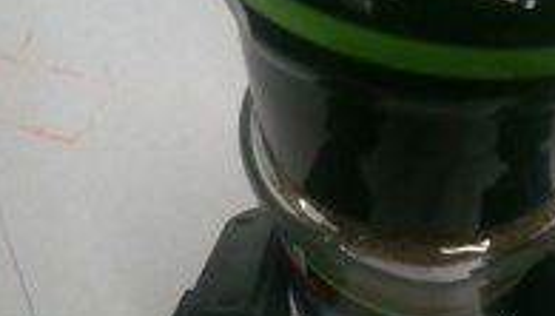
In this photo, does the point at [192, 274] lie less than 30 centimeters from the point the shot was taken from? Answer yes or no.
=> Yes.
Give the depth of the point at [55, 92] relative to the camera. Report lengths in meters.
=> 0.191 meters.
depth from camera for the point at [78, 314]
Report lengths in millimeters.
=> 146 millimeters.
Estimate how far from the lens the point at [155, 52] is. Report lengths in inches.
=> 7.8 inches.
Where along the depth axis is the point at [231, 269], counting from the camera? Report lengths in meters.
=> 0.080 meters.
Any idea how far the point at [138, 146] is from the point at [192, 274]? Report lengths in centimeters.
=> 4.4 centimeters.
